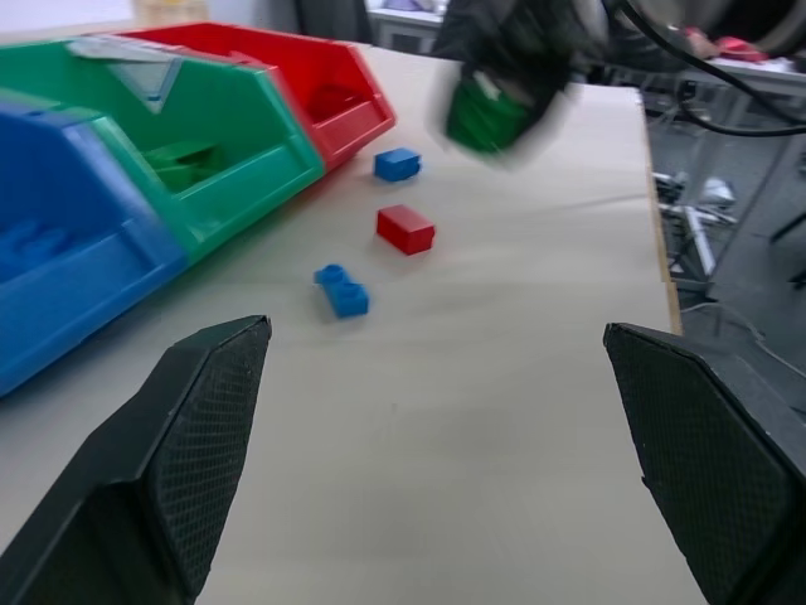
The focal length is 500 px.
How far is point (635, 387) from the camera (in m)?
0.090
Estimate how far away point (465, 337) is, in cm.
23.6
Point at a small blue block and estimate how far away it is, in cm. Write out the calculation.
Position in the image: (348, 296)
Edges: (329, 300), (356, 283)
Span in pixels = sqrt((356 - 329)**2 + (300 - 283)**2) = 32 px
True span ~ 1.5 cm
Distance from the camera = focal length * true span / span in pixels = 500 * 1.5 / 32 = 23.4 cm
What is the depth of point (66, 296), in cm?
16.9
